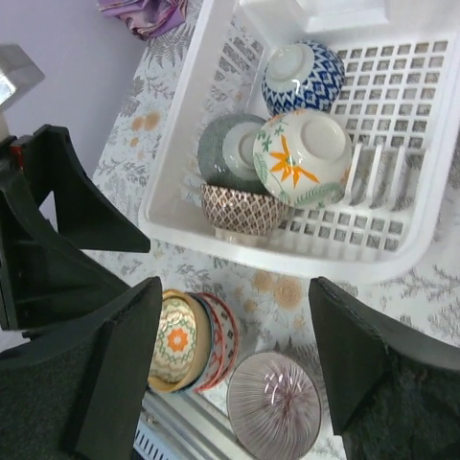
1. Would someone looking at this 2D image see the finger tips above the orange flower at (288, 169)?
No
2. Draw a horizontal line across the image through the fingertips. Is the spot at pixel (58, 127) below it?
No
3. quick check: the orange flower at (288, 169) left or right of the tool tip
Right
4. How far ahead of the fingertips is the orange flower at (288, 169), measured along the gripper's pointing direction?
~22.7cm
